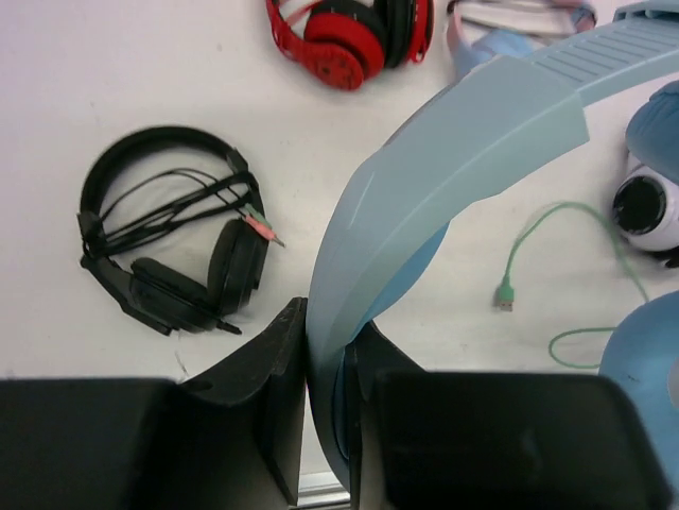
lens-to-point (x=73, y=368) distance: 15.4 inches
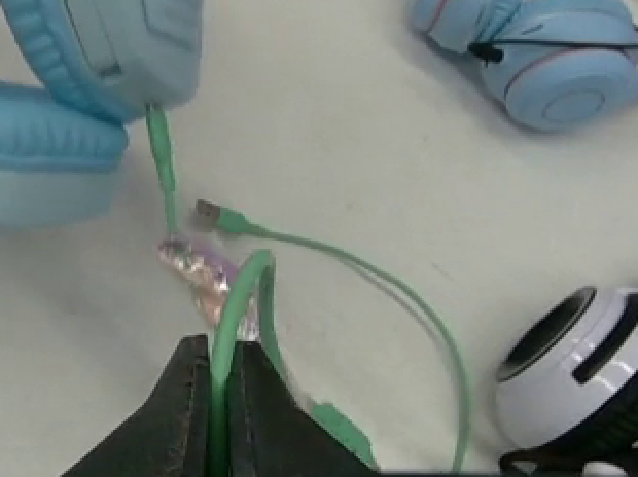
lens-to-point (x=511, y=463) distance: 14.9 inches
